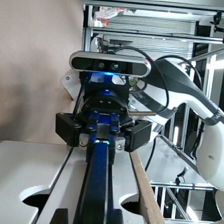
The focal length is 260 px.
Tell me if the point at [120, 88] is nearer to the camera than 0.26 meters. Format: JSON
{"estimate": false}
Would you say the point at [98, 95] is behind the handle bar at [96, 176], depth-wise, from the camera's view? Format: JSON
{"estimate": true}
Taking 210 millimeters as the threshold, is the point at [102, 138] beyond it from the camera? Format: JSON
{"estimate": true}
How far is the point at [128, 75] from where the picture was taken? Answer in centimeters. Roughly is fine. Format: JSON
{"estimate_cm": 36}
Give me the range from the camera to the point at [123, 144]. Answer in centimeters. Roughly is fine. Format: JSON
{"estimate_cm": 30}
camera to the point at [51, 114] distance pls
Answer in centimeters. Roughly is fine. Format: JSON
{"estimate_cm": 77}
